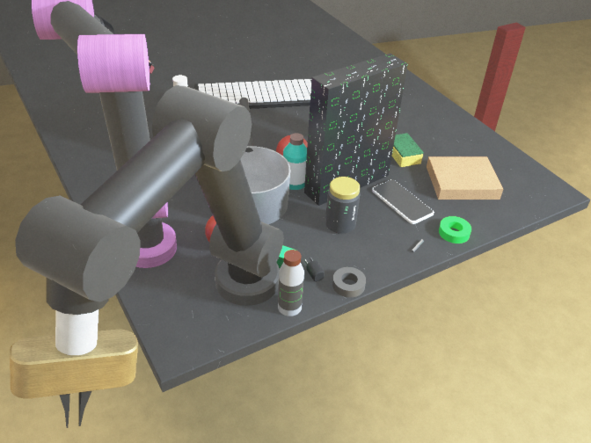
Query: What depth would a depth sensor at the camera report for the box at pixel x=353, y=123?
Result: About 1.32 metres.
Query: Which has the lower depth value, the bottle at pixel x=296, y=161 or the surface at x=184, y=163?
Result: The surface at x=184, y=163.
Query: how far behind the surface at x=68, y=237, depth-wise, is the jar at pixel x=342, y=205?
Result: About 0.59 metres.
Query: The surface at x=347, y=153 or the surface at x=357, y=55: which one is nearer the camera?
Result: The surface at x=347, y=153.
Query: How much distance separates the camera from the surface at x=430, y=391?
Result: About 2.15 metres.
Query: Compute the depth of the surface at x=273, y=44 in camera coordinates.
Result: About 2.02 metres.
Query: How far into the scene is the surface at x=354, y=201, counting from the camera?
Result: About 1.29 metres.
